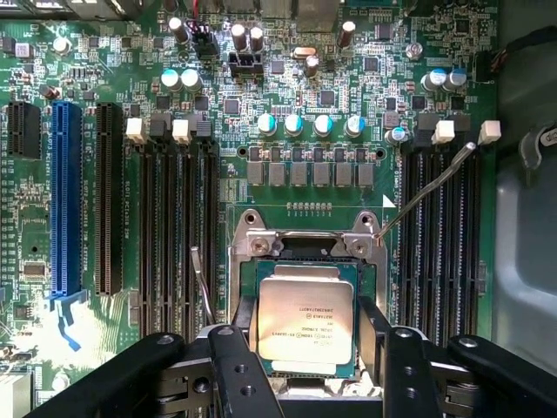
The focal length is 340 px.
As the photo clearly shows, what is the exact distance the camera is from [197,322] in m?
0.166

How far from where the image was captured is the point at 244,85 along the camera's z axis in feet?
0.542

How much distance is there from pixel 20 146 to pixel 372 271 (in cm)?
17.6

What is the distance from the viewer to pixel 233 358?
0.293ft

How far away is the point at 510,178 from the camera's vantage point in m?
0.162

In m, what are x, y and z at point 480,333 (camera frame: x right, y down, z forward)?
(0.100, 0.059, 0.166)

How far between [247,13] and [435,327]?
0.177 m

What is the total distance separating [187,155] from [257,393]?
11.6 centimetres

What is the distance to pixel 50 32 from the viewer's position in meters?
0.165

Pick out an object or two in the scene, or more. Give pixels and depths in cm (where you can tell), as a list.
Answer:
- metal-framed socket (247, 239): 16.5 cm
- cpu (305, 317)
- green motherboard (348, 166): 16.0 cm

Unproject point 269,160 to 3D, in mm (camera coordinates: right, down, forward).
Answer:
(-4, -25, 166)

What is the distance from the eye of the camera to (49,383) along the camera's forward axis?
169 millimetres

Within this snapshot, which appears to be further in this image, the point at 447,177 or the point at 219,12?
the point at 219,12

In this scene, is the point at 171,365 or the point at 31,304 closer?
the point at 171,365

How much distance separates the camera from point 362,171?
0.522 ft

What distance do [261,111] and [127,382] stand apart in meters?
0.126

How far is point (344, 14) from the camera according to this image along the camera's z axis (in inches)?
6.47
